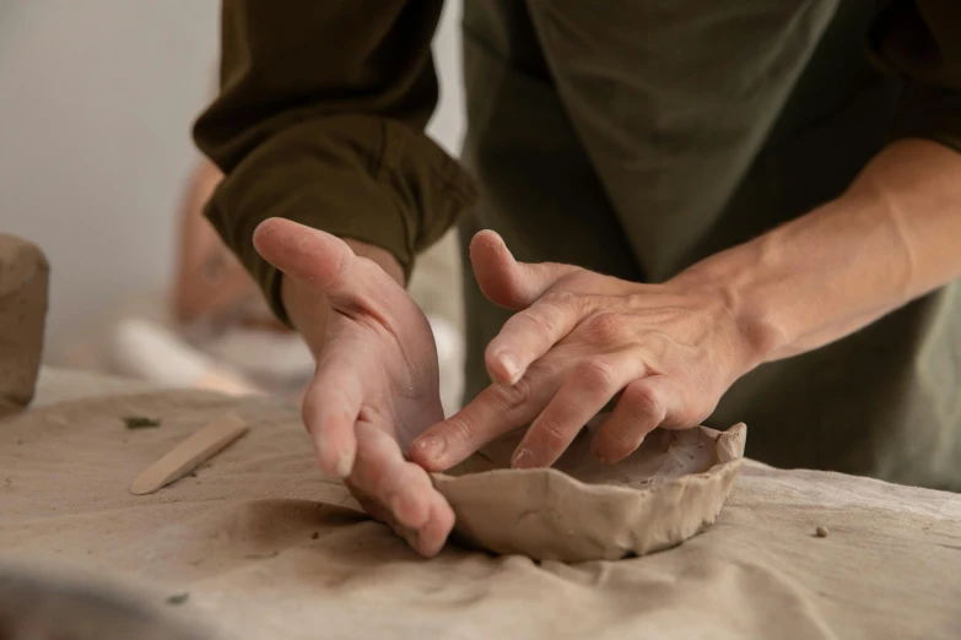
Depth comparison of the lump of clay near (598, 498) and the wooden clay stick near (190, 454): the farther is the wooden clay stick.
Checking the spot at pixel (669, 86) against the spot at pixel (492, 104), the farther from the camera turns out to be the spot at pixel (492, 104).
Straight-line distance, the lump of clay near (598, 498) to the wooden clay stick near (190, 454): 30 cm.
The distance from the camera to the spot at pixel (643, 20) comes out to 89 cm.
Looking through the camera, the spot at pixel (636, 172) is about 97 cm away.
Measured point to point, the spot at pixel (492, 104) and the spot at pixel (643, 20) are 21 cm apart.
